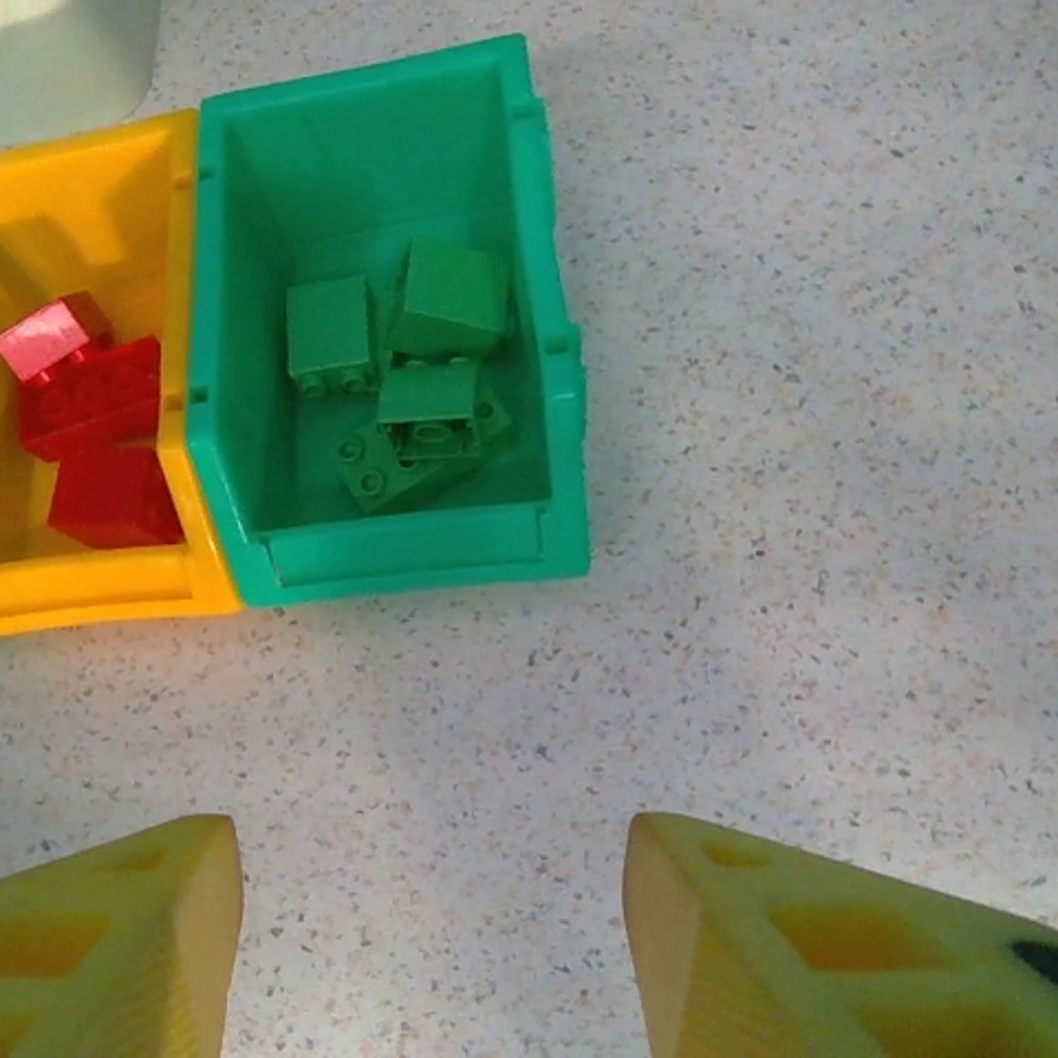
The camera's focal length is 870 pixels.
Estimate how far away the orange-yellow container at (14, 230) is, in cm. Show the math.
Actual span ≈ 18.3 cm
Edge pixels: (14, 150), (57, 625)
Span in the image = √((57 - 14)² + (625 - 150)²) = 477 px
Depth = focal length · actual span / span in the image = 870 · 18.3 / 477 = 33.4 cm
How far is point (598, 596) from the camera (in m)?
0.308
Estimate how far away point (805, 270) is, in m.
0.330
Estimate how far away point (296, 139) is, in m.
0.322
